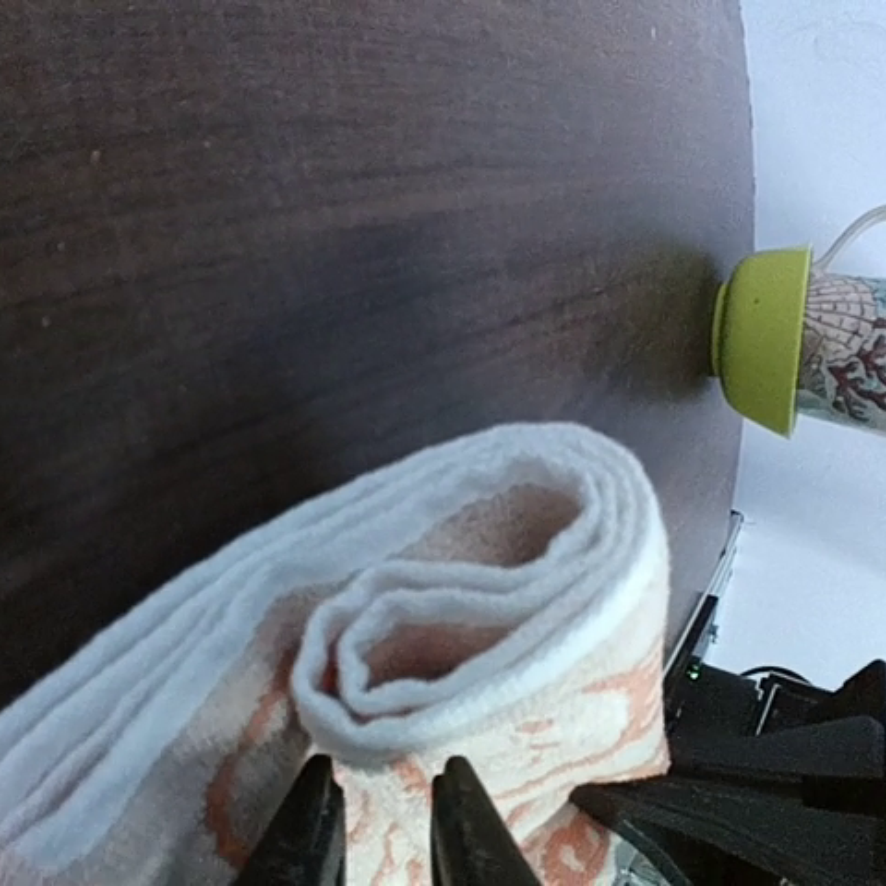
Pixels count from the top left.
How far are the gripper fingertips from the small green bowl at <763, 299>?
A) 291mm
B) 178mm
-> A) 291mm
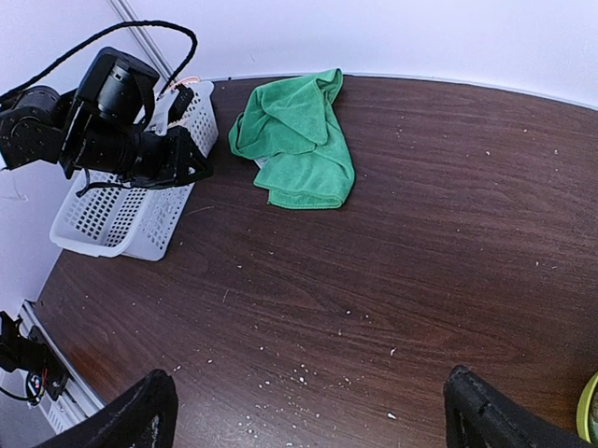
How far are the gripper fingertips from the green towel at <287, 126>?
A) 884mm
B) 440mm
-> B) 440mm
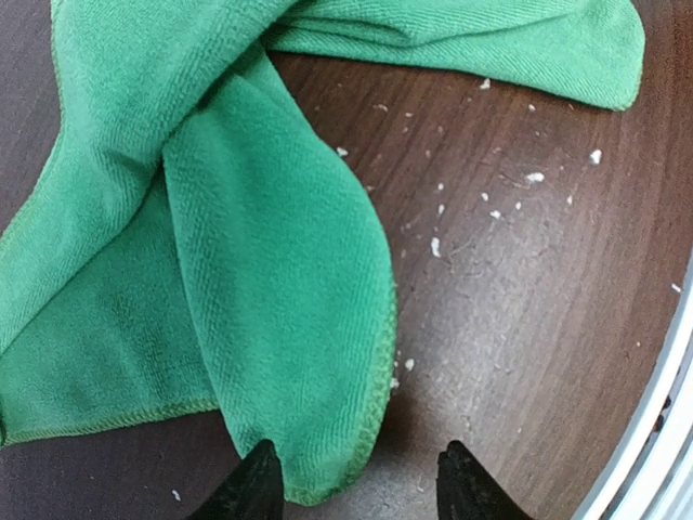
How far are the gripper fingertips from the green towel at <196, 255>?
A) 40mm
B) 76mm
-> B) 76mm
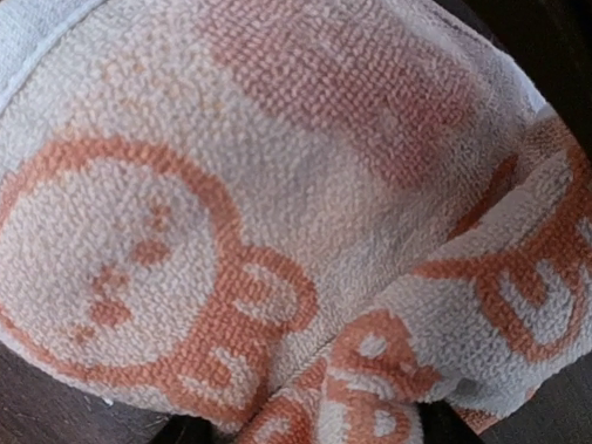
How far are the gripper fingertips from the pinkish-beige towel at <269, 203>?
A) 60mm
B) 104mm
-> A) 60mm
